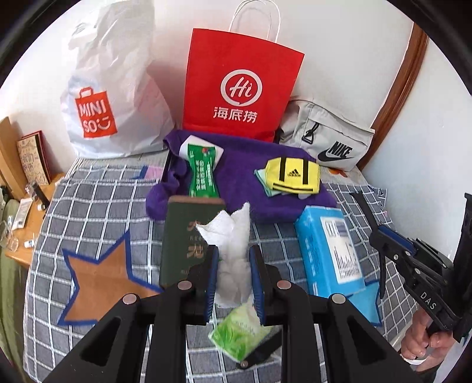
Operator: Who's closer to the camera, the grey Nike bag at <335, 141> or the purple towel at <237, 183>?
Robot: the purple towel
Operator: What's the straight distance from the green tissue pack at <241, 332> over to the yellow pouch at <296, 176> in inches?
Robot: 11.3 in
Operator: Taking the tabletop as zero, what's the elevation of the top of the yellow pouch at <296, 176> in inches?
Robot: 3.0 in
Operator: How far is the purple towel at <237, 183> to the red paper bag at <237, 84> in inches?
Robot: 8.1 in
